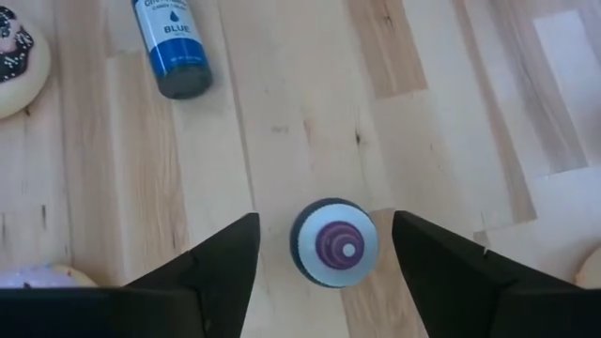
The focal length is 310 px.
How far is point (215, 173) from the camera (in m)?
0.203
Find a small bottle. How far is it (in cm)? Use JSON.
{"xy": [165, 20], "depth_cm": 18.6}
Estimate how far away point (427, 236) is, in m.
0.083
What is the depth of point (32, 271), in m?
0.169
